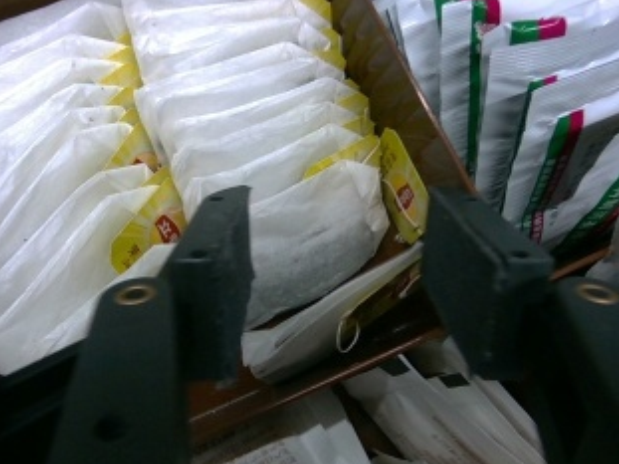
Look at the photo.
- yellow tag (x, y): <403, 192>
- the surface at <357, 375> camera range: 10 centimeters
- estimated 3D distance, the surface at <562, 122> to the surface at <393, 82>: 4 centimeters
